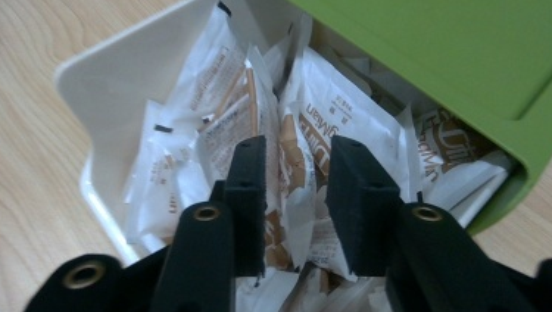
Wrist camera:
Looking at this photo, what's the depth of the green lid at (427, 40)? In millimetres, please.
118 millimetres
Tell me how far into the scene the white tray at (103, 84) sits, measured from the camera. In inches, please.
5.3 inches
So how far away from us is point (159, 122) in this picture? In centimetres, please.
15.6 centimetres
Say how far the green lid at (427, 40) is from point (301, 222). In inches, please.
3.2 inches
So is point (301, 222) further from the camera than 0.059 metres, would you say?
yes
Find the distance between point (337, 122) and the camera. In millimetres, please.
139 millimetres
